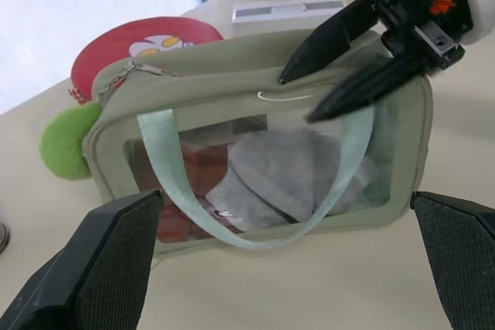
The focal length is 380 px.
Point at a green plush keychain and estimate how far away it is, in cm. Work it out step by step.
Position in the image: (66, 140)
Opposite edges: (62, 177), (73, 107)
Span in pixels = sqrt((73 - 62)^2 + (177 - 107)^2) = 71 px
Physical span ≈ 4.8 cm
Distance from the camera = focal length * physical span / span in pixels = 380 * 4.8 / 71 = 25.7 cm
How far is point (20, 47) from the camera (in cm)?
72.3
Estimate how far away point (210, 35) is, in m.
0.49
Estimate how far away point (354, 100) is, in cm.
21.8
